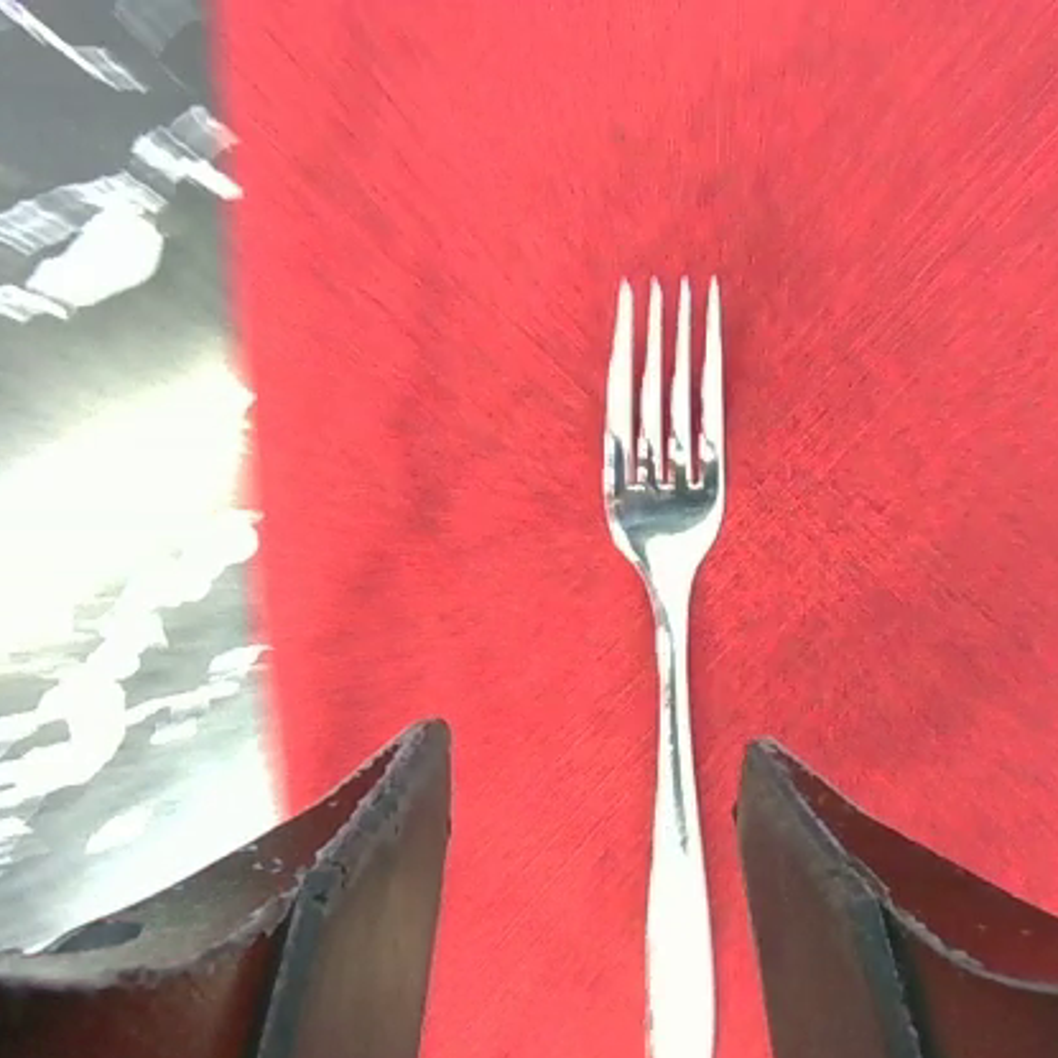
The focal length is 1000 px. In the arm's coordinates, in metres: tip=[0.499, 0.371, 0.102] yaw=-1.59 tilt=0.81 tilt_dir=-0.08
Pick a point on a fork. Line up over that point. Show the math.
Fork: pixel (666, 472)
Going straight down, the gripper lands at: (565, 679)
Error right in the image ≈ 0.024 m
Error up in the image ≈ 0.048 m
Image right, in the arm's axes = (cos(yaw), sin(yaw)) = (cos(-1.59), sin(-1.59)) = (-0.019, -1.000)
Image up, in the arm's axes = (-sin(yaw), cos(yaw)) = (1.000, -0.019)
Move = error right · image right + error up · image up = 0.024 · (-0.019, -1.000) + 0.048 · (1.000, -0.019) = (0.048, -0.025) m
New position = tip + move = (0.499, 0.371) + (0.048, -0.025) = (0.547, 0.346) m
Distance to move = √(0.048² + (-0.025)²) = 0.054 m
Lined up before the move (within 0.02 m)? 0.054 ≥ 0.02, so no
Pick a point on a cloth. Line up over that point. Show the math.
Cloth: pixel (1051, 574)
Going straight down, the gripper lands at: (565, 679)
Error right in the image ≈ 0.119 m
Error up in the image ≈ 0.024 m
Image right, in the arm's axes = (cos(yaw), sin(yaw)) = (cos(-1.59), sin(-1.59)) = (-0.019, -1.000)
Image up, in the arm's axes = (-sin(yaw), cos(yaw)) = (1.000, -0.019)
Move = error right · image right + error up · image up = 0.119 · (-0.019, -1.000) + 0.024 · (1.000, -0.019) = (0.022, -0.119) m
New position = tip + move = (0.499, 0.371) + (0.022, -0.119) = (0.521, 0.252) m
Distance to move = √(0.022² + (-0.119)²) = 0.121 m
Lined up before the move (within 0.02 m)? 0.121 ≥ 0.02, so no
